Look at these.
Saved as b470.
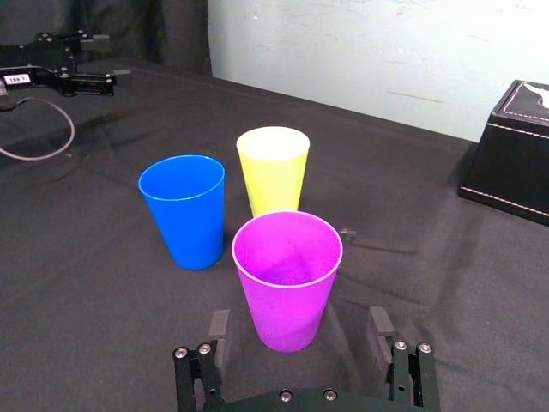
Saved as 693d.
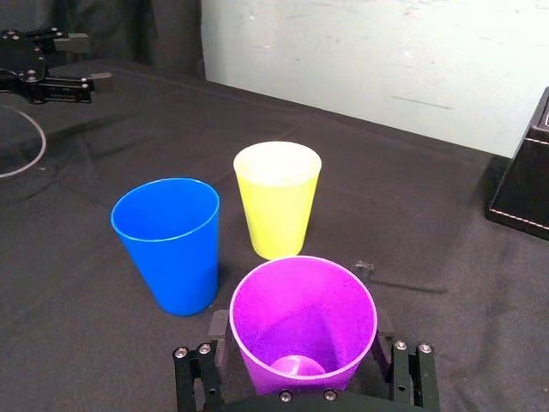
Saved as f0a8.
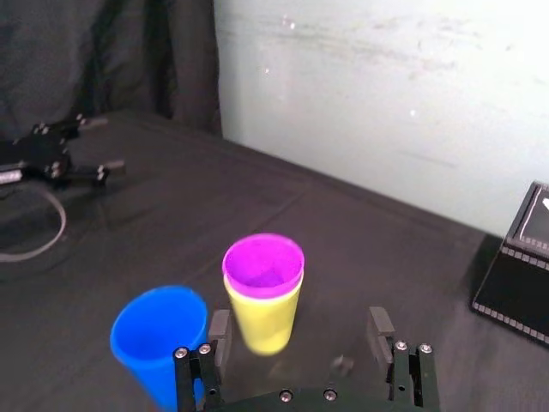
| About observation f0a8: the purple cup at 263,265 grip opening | 6 centimeters |
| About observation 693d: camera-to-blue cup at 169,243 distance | 18 centimeters |
